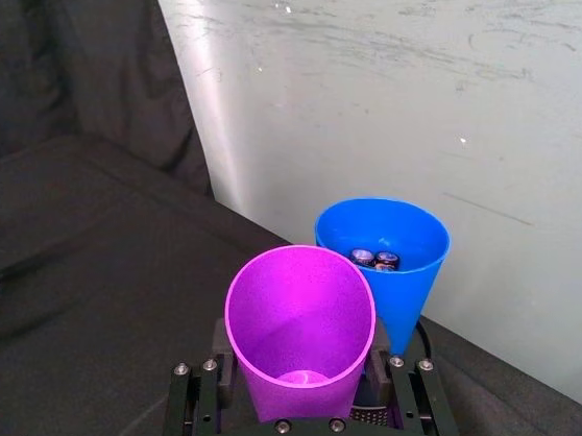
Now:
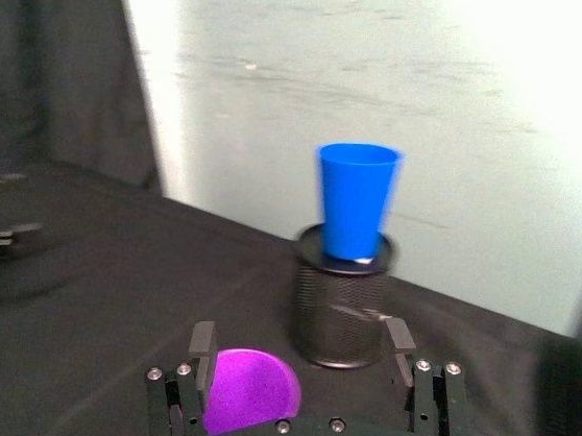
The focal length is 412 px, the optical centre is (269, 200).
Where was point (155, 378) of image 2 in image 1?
on the gripper
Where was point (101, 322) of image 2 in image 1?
[82, 378]
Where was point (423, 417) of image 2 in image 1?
on the gripper
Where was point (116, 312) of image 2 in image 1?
[100, 362]
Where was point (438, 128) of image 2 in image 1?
[531, 97]
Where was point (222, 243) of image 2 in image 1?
[237, 258]
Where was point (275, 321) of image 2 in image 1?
hidden
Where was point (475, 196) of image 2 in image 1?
[576, 189]
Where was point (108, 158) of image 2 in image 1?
[139, 122]
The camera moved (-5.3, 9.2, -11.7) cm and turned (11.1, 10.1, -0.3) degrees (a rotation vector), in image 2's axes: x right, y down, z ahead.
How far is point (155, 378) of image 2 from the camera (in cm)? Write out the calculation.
Match in image 1: it moves with the camera, so can't triangulate
Depth: about 13.7 cm
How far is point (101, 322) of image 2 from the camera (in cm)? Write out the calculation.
Match in image 1: (82, 378)
Lens distortion: small
Corrected for the turn = (82, 378) rotated by (-11.1, -10.1, 0.3) degrees = (-47, 510)
Parallax in y = 510 - 322 = 188 px
Pixels from centre = 510 - 200 = 310 px
Depth = (focal length * move down - pixels from centre * move ahead) / parallax = (412 * 9.2 - 310 * (-11.7)) / 188 = (3790.4 - (-3627)) / 188 = 7417.4 / 188 = 39.5 cm
